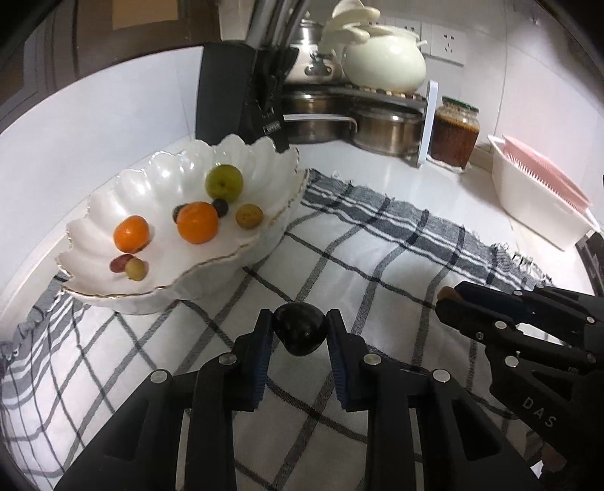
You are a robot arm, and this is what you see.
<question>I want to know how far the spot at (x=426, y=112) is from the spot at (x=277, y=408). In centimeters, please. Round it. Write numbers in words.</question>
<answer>Forty-three centimetres</answer>
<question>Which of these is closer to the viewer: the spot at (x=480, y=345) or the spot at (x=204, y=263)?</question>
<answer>The spot at (x=204, y=263)</answer>
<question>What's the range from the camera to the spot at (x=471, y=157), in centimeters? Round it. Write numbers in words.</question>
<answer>Forty-two centimetres</answer>
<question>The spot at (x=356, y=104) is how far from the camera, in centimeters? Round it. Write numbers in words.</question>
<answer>Thirty-six centimetres</answer>
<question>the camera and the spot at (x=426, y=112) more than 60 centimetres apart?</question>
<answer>No</answer>
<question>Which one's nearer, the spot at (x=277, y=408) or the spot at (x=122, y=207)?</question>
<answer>The spot at (x=277, y=408)</answer>
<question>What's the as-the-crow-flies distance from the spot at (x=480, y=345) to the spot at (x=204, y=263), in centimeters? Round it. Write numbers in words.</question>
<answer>Twenty-two centimetres</answer>
